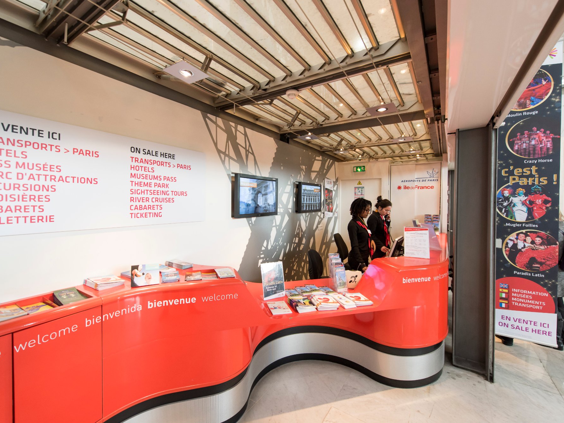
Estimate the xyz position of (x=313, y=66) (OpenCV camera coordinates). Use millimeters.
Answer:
(312, -1431, 2583)

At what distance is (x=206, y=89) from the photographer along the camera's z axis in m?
2.75

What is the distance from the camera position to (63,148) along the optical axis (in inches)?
78.8

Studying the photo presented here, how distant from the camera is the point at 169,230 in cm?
278

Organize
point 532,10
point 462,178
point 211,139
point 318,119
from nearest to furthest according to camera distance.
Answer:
point 532,10 → point 462,178 → point 211,139 → point 318,119

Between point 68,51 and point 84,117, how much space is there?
501 millimetres

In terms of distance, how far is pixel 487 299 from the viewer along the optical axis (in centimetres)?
261

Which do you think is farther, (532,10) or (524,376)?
(524,376)

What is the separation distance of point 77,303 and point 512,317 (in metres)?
4.11

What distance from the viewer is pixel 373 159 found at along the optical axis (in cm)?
762

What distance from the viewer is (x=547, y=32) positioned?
1.22 meters

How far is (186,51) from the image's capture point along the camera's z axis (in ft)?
7.56

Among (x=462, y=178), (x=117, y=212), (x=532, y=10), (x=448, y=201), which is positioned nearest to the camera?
(x=532, y=10)

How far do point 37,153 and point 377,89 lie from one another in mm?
3365

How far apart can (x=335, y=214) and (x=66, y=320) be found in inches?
266

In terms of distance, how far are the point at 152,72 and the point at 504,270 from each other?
4.36 m

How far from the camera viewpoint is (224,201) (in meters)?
3.47

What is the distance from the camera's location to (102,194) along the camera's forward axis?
2.22m

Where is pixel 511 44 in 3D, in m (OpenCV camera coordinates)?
(1.13, -0.82, 1.29)

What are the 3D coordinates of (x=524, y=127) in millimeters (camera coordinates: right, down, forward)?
(2595, -898, 2809)

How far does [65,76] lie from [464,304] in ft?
13.7

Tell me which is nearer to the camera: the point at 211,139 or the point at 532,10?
the point at 532,10

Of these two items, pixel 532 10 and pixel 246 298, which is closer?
pixel 532 10
